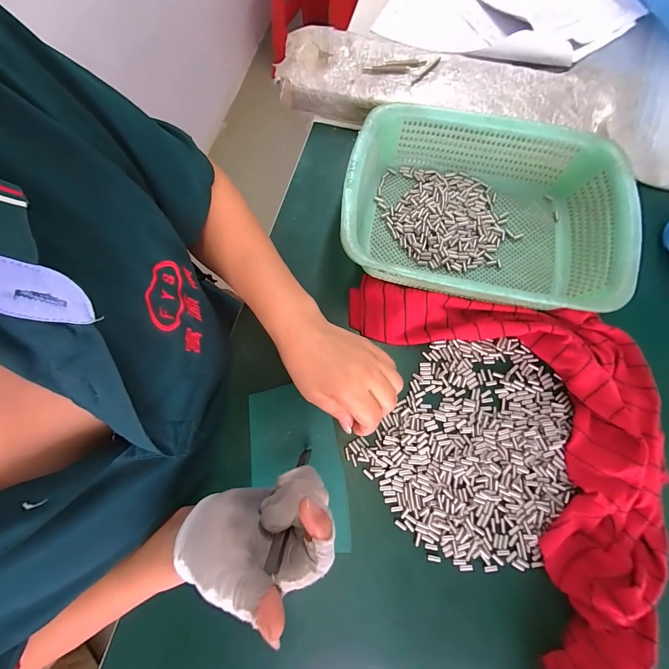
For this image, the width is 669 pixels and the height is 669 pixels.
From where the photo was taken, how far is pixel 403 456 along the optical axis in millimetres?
338

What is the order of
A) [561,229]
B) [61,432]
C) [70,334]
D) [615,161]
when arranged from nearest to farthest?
[70,334], [61,432], [615,161], [561,229]

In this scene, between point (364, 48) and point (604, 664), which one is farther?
point (364, 48)

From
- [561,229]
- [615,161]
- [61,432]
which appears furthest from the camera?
[561,229]

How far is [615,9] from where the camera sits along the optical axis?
19.26 inches

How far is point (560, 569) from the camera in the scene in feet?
1.019

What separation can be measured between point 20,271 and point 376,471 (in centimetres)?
32.4

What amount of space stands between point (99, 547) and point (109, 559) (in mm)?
29

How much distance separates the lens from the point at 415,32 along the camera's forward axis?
1.636 ft

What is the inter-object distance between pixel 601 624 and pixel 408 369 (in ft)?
0.927

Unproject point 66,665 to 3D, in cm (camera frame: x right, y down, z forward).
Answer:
(-69.6, 86.1, 80.6)

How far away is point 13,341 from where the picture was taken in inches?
5.45

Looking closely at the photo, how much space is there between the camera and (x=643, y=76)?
18.26 inches

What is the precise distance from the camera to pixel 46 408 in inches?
6.39

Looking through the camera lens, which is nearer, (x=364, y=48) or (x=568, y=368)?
(x=568, y=368)

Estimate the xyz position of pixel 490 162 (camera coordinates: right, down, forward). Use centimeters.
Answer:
(20.0, -22.0, 39.7)

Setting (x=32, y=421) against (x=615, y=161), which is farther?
(x=615, y=161)

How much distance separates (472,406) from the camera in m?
0.352

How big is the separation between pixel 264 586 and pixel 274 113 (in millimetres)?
1699

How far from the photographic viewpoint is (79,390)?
0.164m

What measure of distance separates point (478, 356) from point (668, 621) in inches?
27.89

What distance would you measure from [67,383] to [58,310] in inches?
1.74

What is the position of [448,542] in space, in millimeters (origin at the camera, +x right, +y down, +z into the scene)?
(117, 213, 318)
